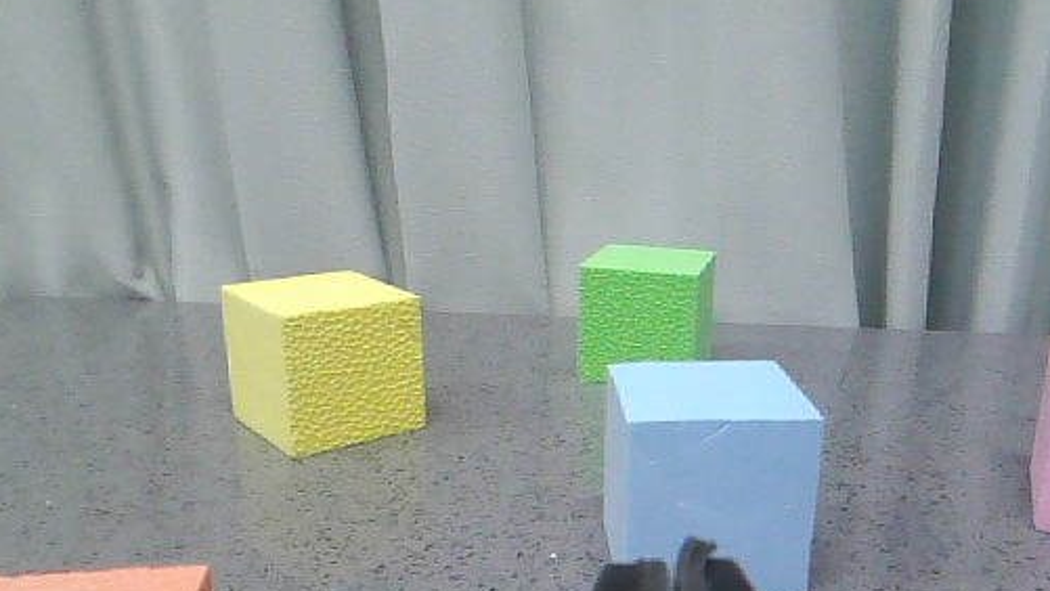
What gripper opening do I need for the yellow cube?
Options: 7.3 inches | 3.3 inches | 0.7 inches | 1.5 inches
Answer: 3.3 inches
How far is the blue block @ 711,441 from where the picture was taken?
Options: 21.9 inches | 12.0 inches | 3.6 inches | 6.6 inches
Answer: 12.0 inches
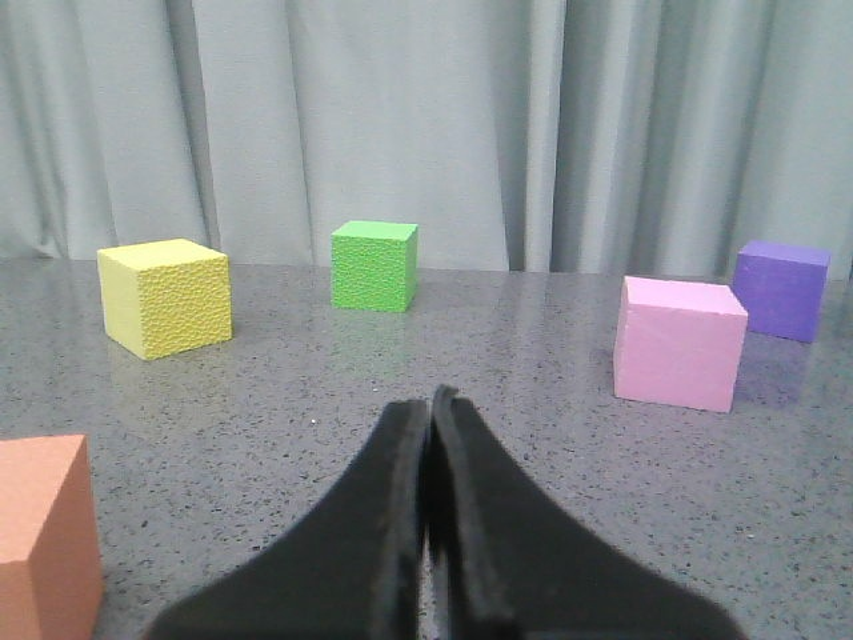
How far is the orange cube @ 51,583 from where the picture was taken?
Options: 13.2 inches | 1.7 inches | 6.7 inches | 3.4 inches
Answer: 6.7 inches
